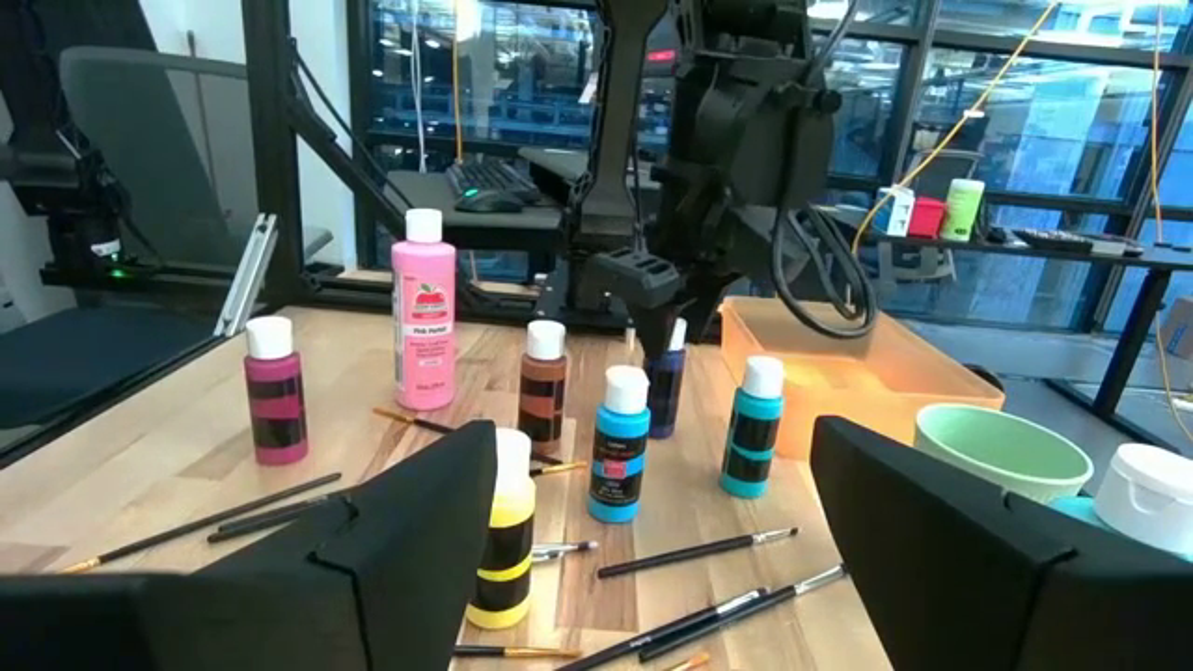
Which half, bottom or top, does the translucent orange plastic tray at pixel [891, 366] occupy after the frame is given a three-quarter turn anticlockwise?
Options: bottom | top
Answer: bottom
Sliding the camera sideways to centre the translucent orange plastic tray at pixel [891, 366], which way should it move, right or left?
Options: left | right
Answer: right
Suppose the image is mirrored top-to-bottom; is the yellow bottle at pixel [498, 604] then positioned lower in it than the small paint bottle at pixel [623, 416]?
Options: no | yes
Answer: no
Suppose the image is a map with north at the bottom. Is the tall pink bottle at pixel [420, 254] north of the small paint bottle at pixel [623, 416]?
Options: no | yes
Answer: no
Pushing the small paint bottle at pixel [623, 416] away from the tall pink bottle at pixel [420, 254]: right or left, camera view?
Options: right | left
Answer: right
